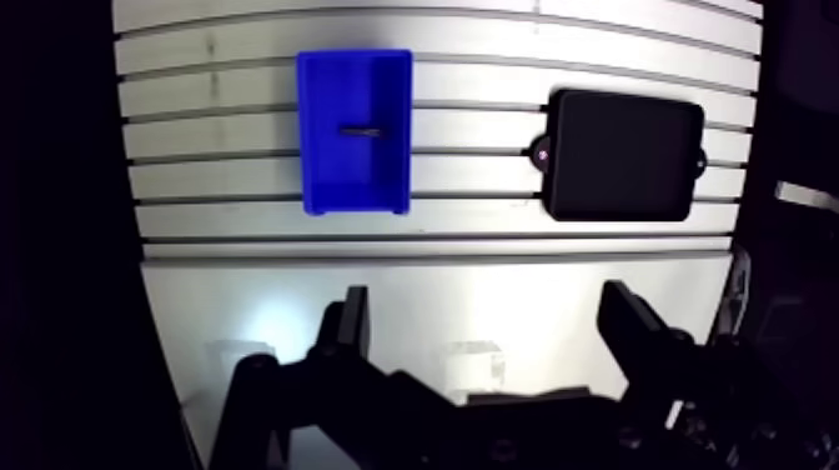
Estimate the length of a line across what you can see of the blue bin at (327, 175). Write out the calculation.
Actual size ≈ 10.2 cm
Opposite edges: (299, 133), (410, 131)
Apparent size = √((410 - 299)² + (133 - 131)²) = 111 px
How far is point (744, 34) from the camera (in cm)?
45.4
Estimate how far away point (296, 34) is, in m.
0.454
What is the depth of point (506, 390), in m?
0.628
